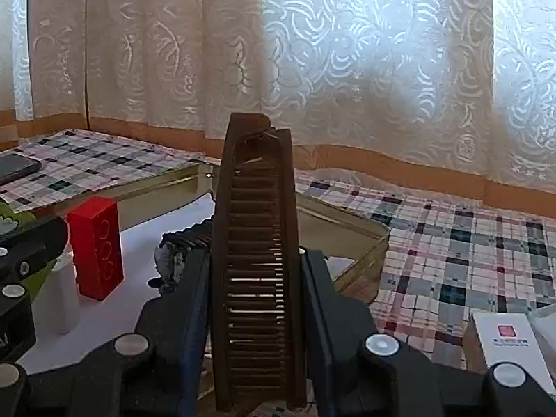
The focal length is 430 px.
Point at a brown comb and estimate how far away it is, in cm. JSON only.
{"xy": [257, 265], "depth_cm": 11.4}
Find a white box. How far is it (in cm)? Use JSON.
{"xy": [511, 352], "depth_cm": 18.8}
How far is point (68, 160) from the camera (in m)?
0.538
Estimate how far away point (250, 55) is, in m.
0.511
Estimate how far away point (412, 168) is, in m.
0.474
